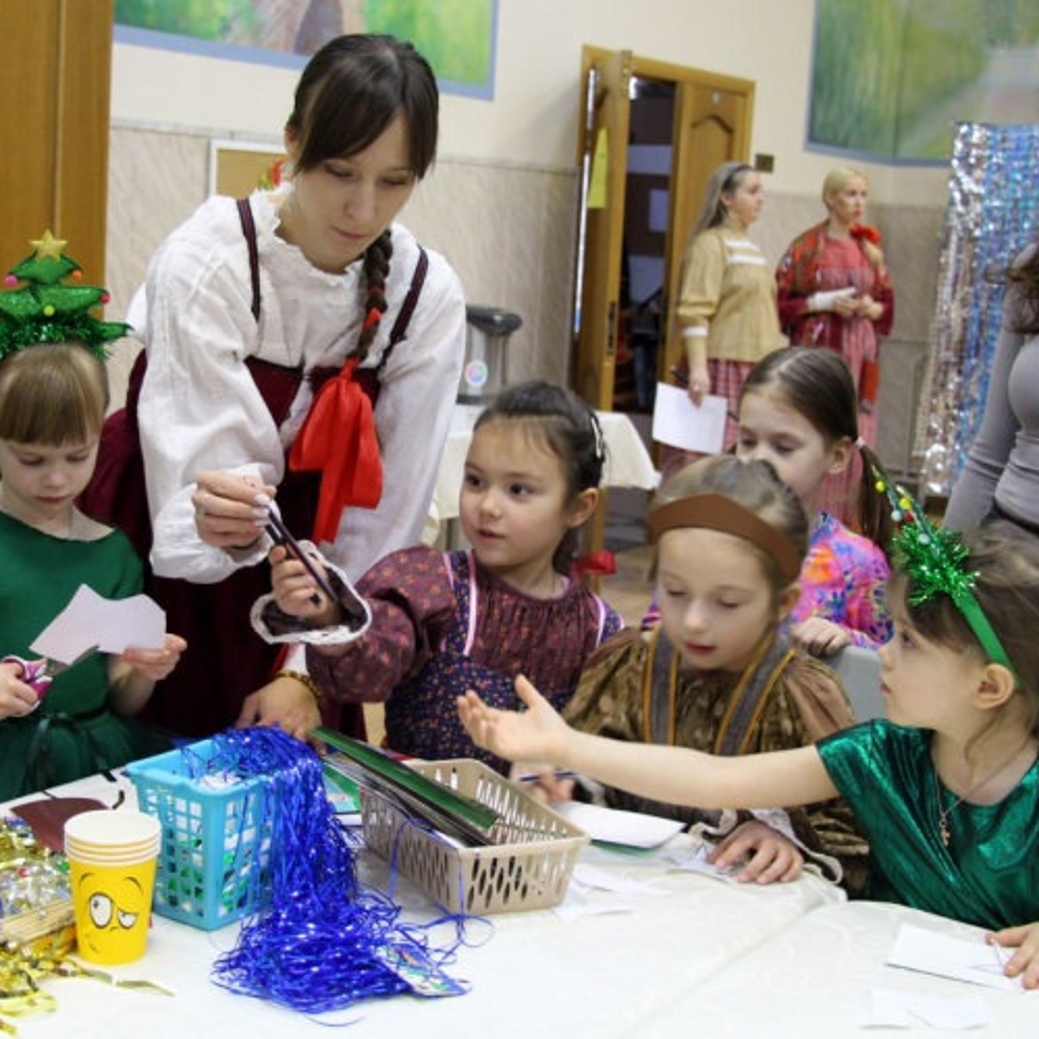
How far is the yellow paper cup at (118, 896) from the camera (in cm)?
134.7
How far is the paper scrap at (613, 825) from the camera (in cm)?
175.7
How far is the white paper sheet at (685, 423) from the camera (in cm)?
356.6
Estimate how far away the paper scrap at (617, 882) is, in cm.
161.4
